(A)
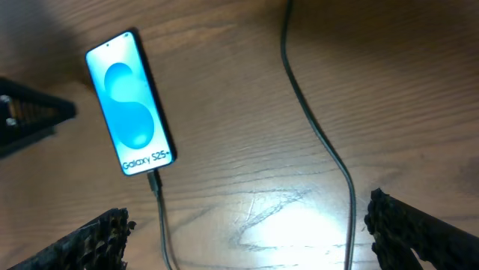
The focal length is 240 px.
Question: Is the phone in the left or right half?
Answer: left

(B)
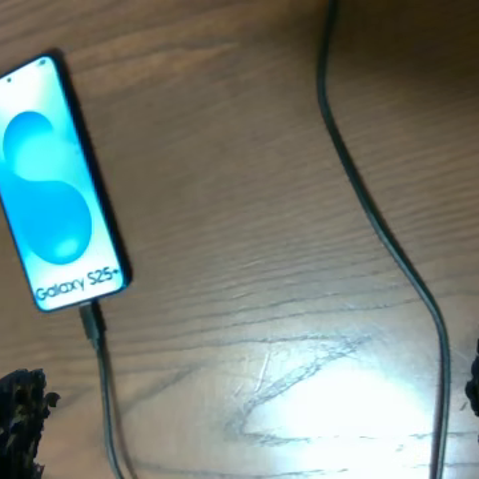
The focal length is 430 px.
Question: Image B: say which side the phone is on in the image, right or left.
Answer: left

